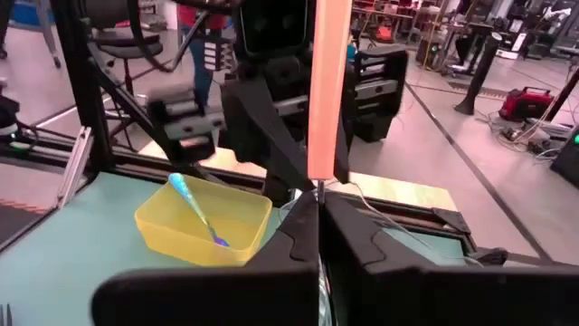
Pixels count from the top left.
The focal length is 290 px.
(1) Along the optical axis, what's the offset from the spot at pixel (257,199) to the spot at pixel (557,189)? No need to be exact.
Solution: 2.0 m
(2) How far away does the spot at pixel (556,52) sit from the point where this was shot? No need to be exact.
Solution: 4.8 m
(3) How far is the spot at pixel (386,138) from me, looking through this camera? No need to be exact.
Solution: 2.9 m
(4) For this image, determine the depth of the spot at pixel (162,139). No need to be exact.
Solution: 0.2 m
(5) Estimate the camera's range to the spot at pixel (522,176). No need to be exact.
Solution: 2.6 m
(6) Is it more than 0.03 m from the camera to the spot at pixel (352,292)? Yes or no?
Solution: Yes
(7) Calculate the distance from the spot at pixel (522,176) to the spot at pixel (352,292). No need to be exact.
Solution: 3.3 m
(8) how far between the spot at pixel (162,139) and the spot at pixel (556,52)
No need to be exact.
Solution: 6.6 m
